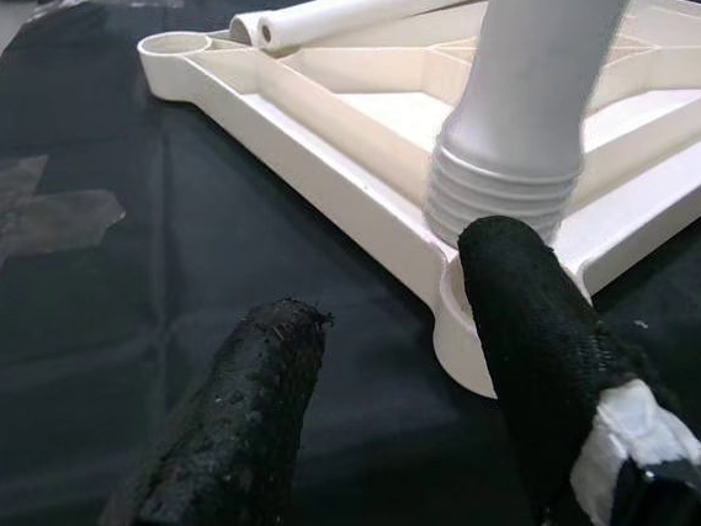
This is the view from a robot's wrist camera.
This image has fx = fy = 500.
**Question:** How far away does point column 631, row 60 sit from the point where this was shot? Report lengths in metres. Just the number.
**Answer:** 0.367

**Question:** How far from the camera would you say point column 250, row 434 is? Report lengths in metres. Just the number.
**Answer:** 0.060

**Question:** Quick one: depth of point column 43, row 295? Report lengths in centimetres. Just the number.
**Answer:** 22.0

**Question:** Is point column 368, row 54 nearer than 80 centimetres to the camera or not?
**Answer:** Yes

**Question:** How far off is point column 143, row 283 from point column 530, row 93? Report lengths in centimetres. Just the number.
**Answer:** 17.6

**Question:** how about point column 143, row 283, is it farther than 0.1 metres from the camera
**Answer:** Yes

